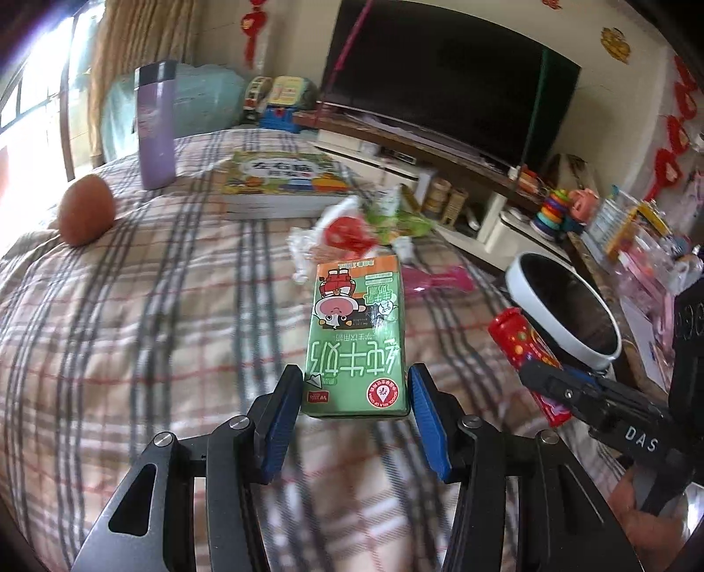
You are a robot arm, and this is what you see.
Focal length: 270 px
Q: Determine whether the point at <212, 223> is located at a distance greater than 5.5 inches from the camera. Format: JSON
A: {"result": true}
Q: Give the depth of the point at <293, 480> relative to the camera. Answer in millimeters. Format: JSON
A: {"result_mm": 122}
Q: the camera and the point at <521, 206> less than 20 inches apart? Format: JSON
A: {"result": false}
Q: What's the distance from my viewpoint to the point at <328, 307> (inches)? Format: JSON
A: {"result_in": 5.3}
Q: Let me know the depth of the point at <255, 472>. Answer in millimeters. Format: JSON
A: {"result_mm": 64}
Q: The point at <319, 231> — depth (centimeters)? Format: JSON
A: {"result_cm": 18.9}
